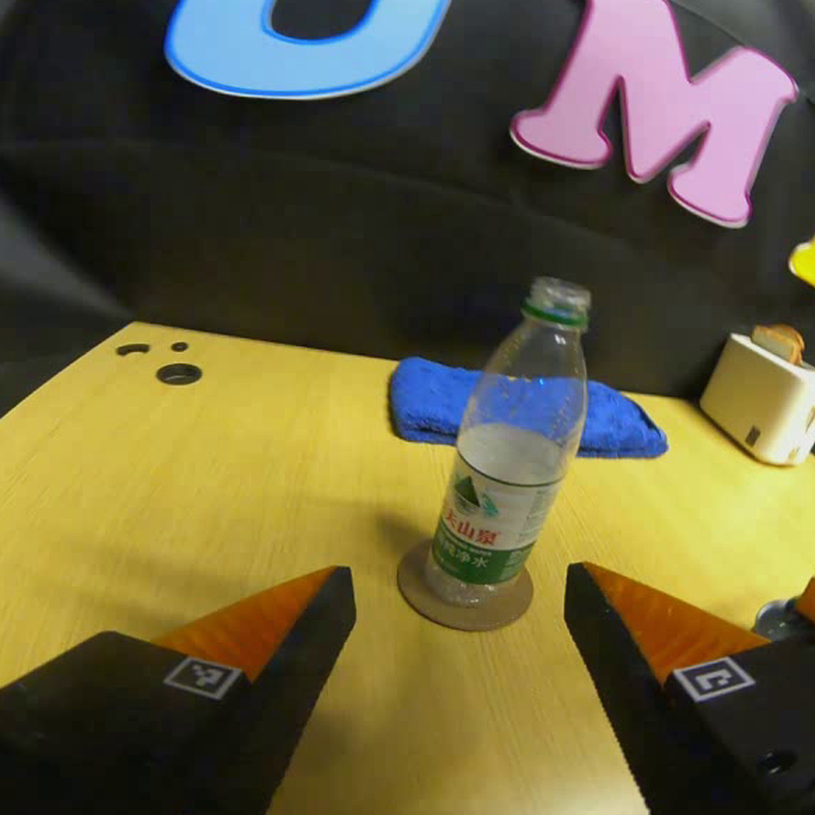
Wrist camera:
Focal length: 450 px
width (the bottle): 5.9 cm
depth of the coaster: 25.4 cm
depth to the blue cloth: 49.8 cm
